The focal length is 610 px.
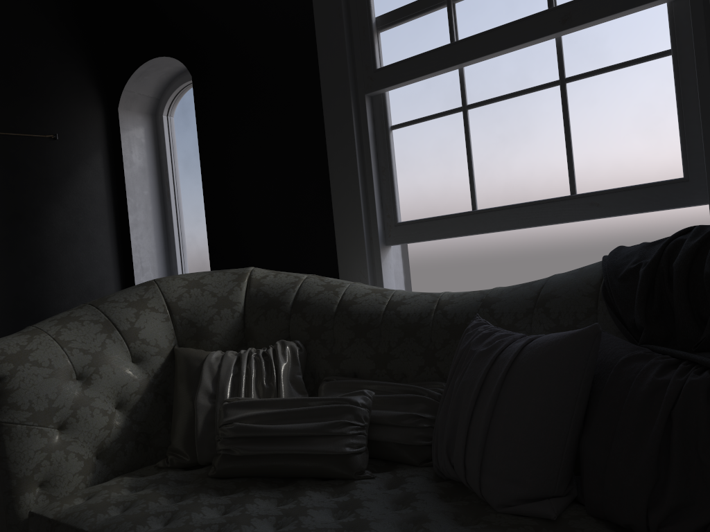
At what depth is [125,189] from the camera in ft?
14.2

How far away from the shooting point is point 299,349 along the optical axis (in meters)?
2.34

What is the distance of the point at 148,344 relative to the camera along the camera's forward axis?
7.72 feet

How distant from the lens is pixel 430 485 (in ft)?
5.55

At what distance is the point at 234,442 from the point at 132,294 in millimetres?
870

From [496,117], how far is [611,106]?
0.46m

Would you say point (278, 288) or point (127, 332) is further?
point (278, 288)

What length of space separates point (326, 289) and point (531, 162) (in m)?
0.98

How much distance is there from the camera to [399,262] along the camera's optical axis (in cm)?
326

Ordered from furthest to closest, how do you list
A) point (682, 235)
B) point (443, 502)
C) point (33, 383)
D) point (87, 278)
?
point (87, 278) → point (33, 383) → point (682, 235) → point (443, 502)

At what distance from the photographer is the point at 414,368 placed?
2.10 metres

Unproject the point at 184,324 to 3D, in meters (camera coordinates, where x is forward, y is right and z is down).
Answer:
(2.45, -0.68, 0.18)

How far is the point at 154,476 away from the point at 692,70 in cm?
228

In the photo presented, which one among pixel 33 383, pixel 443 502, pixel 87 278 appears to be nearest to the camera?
pixel 443 502

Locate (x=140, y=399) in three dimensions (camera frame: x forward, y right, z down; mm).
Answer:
(2282, -797, 450)

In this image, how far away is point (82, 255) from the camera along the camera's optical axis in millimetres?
4137

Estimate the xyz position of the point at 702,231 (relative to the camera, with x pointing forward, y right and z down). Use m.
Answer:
(1.62, 0.92, -0.12)

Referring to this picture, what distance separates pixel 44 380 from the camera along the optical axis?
2059 millimetres

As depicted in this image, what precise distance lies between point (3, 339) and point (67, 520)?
2.34 ft

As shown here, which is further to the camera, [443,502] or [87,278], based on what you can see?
[87,278]

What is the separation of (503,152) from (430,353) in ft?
3.29

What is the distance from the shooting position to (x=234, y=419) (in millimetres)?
1957

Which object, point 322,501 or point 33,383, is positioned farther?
point 33,383
